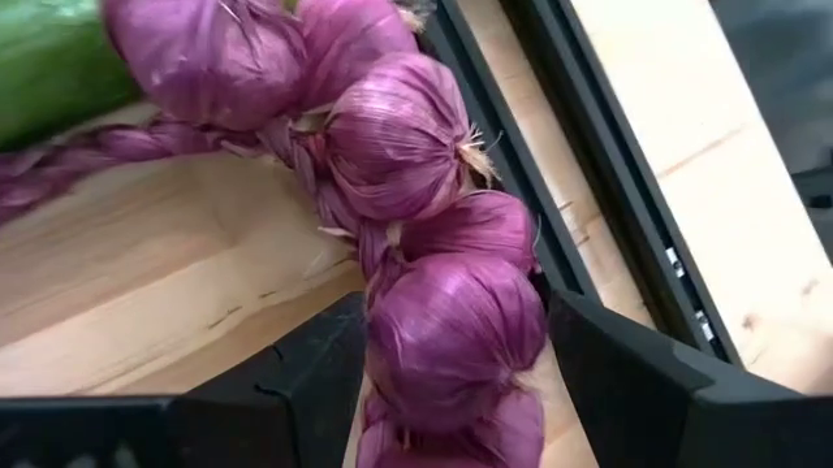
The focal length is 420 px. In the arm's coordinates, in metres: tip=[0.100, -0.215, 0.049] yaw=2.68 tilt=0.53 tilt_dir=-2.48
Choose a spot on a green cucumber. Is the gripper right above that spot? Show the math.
Green cucumber: at (68, 83)
Going straight down, the gripper lands at: (465, 304)
Error right in the picture ≈ -0.113 m
Error up in the picture ≈ 0.065 m
Picture right, in the arm's axes = (cos(yaw), sin(yaw)) = (cos(2.68), sin(2.68)) = (-0.895, 0.445)
Picture up, in the arm's axes = (-sin(yaw), cos(yaw)) = (-0.445, -0.895)
Move = error right × picture right + error up × picture up = -0.113 × (-0.895, 0.445) + 0.065 × (-0.445, -0.895) = (0.072, -0.108) m
Goal = tip + move = (0.100, -0.215) + (0.072, -0.108) = (0.172, -0.323) m
Length of the move = √(0.072² + (-0.108)²) = 0.130 m
Lined up (within 0.02 m)? 0.130 ≥ 0.02, so no
